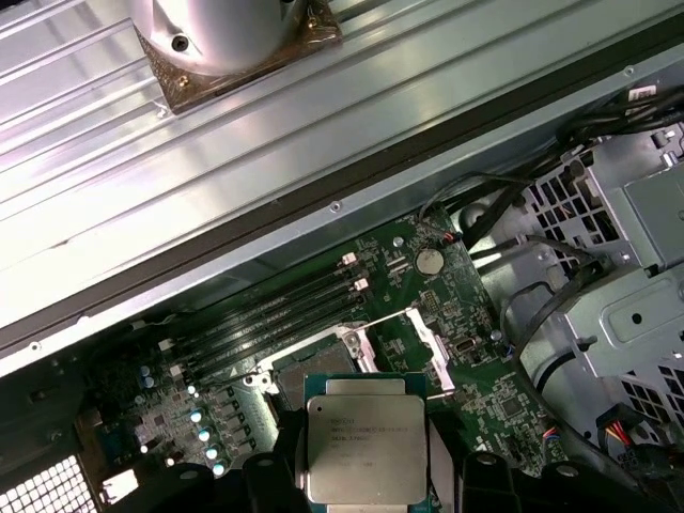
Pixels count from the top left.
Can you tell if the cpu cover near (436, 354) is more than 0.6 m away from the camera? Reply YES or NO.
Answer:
NO
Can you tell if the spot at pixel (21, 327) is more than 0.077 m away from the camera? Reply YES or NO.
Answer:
YES
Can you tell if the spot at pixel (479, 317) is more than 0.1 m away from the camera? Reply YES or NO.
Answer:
YES
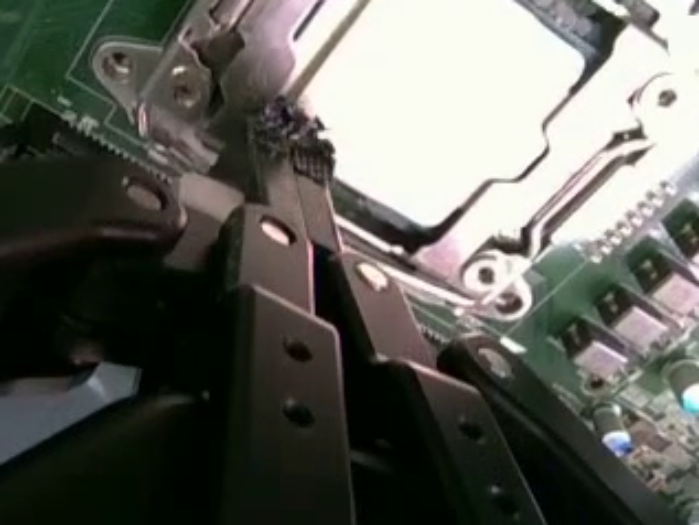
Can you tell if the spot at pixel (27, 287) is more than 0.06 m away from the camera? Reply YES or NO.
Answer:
YES
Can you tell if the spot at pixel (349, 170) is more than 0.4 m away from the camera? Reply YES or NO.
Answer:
NO
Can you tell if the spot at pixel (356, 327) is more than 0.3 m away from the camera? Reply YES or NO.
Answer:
NO
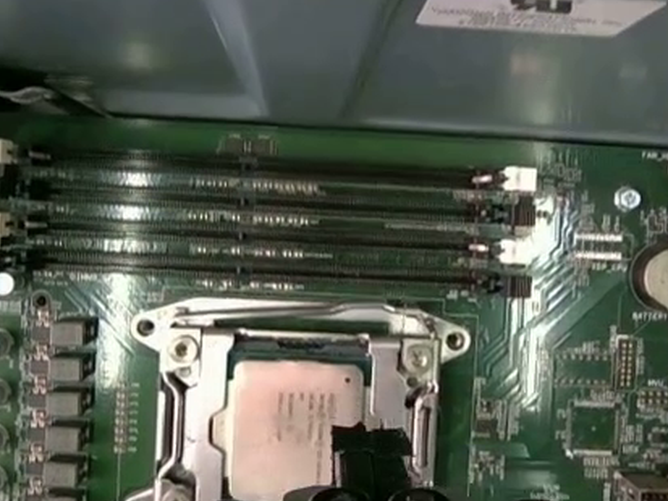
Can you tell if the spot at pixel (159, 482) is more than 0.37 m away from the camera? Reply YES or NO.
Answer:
NO
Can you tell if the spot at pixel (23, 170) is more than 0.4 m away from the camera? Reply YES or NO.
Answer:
NO
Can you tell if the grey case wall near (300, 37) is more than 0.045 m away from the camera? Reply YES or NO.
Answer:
YES
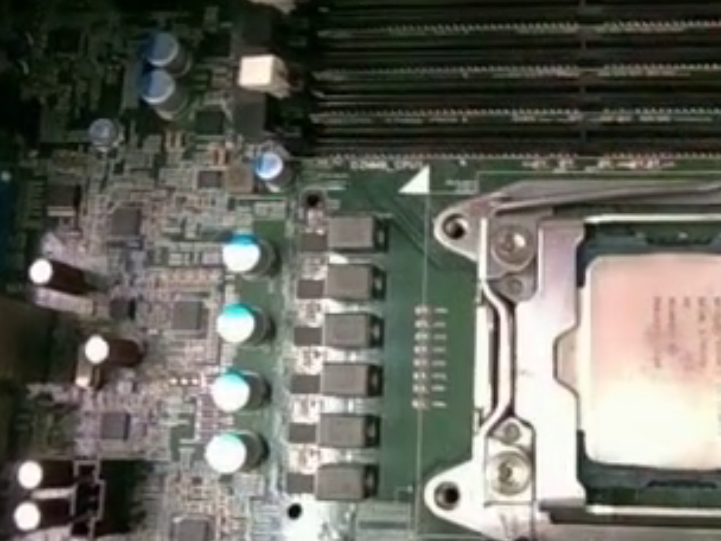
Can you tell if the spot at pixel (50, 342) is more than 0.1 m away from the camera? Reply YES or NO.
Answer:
YES
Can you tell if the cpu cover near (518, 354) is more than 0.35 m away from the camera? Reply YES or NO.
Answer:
NO
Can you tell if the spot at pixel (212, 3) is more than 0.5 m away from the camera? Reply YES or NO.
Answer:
NO
